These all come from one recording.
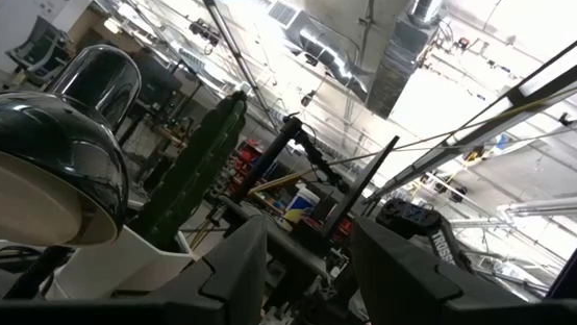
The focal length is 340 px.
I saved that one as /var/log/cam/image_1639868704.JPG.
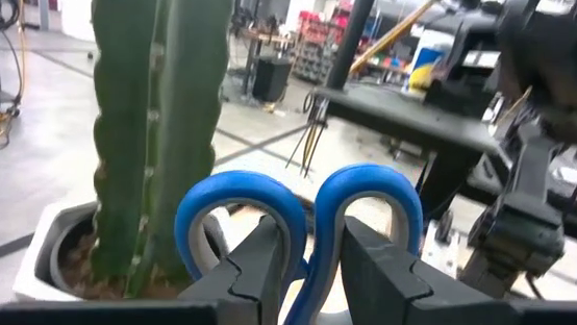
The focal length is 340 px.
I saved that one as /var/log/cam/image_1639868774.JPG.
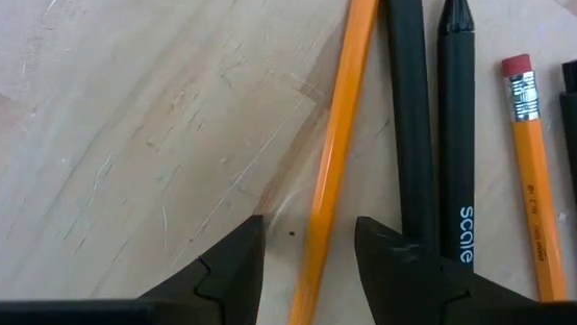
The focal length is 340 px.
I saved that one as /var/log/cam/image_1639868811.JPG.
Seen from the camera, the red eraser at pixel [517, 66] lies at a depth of 0.10 meters.
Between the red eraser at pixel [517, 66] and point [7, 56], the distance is 0.15 meters.
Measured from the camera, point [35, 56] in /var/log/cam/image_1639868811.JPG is 0.10 meters away.
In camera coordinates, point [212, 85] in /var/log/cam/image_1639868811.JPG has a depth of 0.10 meters.
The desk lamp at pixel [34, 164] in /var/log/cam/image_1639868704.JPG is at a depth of 0.17 meters.
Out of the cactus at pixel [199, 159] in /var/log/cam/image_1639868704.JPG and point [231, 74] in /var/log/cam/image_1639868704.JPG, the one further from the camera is point [231, 74] in /var/log/cam/image_1639868704.JPG.
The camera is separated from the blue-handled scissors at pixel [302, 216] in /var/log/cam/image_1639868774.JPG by 0.10 meters.
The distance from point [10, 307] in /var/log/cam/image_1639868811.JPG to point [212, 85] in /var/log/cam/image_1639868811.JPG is 0.08 meters.
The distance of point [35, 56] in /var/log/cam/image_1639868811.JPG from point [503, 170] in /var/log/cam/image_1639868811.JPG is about 0.15 meters.
